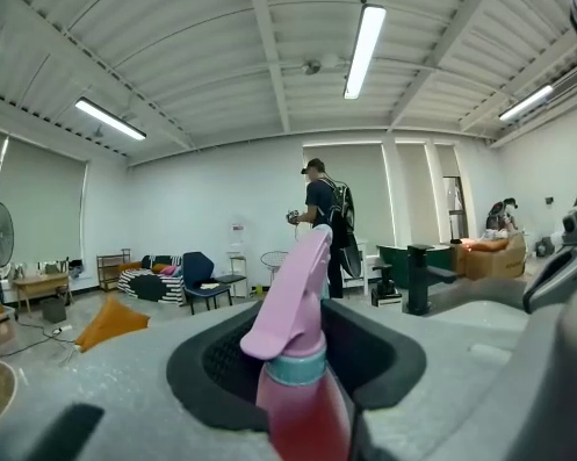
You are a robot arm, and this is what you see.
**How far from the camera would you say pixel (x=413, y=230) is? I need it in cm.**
Approximately 295.4 cm.

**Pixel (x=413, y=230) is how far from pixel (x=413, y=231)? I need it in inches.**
Close to 0.9 in.

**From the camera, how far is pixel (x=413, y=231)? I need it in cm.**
295.4 cm from the camera.

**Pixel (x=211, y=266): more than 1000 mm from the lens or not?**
Yes

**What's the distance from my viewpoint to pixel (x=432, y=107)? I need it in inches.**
Around 85.5 in.

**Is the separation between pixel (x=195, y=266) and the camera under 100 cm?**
No

